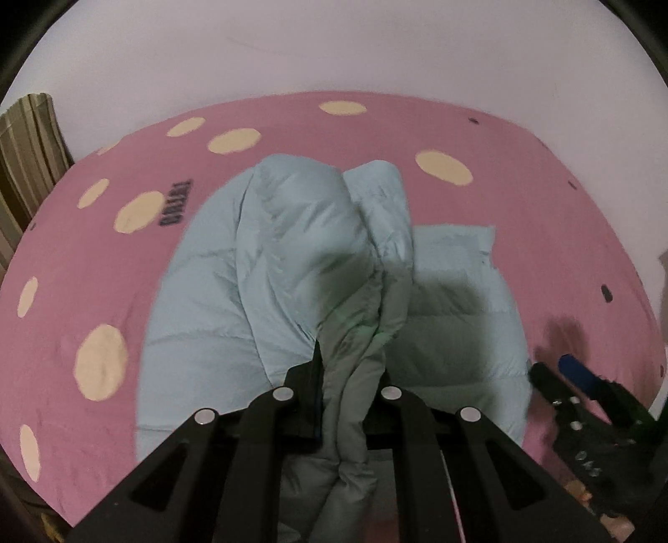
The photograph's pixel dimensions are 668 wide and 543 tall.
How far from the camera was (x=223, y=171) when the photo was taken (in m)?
0.37

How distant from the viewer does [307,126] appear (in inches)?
17.54

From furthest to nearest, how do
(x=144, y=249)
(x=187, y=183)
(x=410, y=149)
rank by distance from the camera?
(x=410, y=149) → (x=187, y=183) → (x=144, y=249)

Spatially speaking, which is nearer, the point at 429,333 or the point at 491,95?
the point at 429,333

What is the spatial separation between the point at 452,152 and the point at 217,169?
1.469ft

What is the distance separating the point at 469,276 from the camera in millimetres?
215

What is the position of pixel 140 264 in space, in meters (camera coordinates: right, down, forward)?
(-0.265, -0.024, 0.270)

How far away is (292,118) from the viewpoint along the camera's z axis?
1.538ft

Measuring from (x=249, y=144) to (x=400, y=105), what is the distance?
16.29 inches

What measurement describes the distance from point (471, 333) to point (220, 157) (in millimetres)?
473

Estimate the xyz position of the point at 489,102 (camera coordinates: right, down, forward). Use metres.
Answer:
(0.506, -0.595, 0.574)

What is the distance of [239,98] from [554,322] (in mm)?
878

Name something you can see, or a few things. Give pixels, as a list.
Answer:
- pale blue quilted puffer jacket (292,259)
- white wall (334,50)

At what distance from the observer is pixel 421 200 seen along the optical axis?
0.34 meters

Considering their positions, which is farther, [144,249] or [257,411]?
[144,249]

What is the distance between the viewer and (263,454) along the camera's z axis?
5.1 centimetres

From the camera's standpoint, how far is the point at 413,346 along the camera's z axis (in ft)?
0.60

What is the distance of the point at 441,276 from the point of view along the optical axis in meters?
0.21
